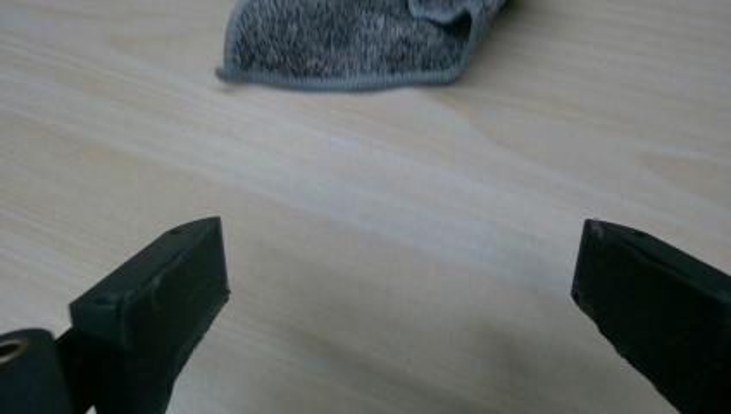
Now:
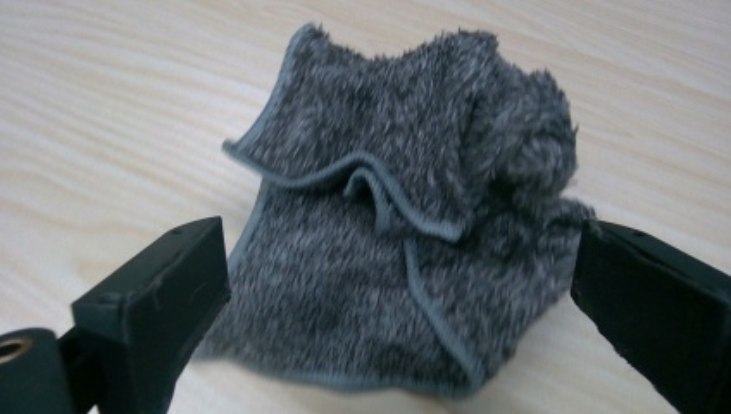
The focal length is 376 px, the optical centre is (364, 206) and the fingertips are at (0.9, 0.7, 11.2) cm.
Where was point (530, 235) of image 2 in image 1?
out of view
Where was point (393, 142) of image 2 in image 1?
out of view
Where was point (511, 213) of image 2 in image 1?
out of view
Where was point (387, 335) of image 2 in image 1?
[394, 32]
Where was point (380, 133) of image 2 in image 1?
out of view
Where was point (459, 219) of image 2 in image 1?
out of view
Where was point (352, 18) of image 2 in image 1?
out of view
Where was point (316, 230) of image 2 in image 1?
out of view
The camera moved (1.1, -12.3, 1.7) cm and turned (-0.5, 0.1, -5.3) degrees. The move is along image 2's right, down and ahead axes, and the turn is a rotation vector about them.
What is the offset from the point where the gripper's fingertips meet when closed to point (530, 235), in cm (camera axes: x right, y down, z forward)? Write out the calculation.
Same point in image 1: out of view, so can't triangulate
Estimated depth ≈ 15.4 cm
Right of the camera = (x - centre x) × depth / focal length = (530 - 364) × 15.4 / 376 = 6.8 cm
Down from the camera = (y - centre y) × depth / focal length = (235 - 206) × 15.4 / 376 = 1.2 cm
Offset = (right, down, depth) - fingertips = (6.8, 1.2, 15.4) - (0.9, 0.7, 11.2) = (5.9, 0.5, 4.2) cm
If I closed now, would that point be between the fingertips? no
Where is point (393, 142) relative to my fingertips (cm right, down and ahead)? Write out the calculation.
Same point in image 1: out of view, so can't triangulate
Estimated depth ≈ 15.9 cm
Right of the camera = (x - centre x) × depth / focal length = (393 - 364) × 15.9 / 376 = 1.2 cm
Down from the camera = (y - centre y) × depth / focal length = (142 - 206) × 15.9 / 376 = -2.7 cm
Offset = (right, down, depth) - fingertips = (1.2, -2.7, 15.9) - (0.9, 0.7, 11.2) = (0.3, -3.4, 4.7) cm
If I closed now, would that point be between the fingertips? no
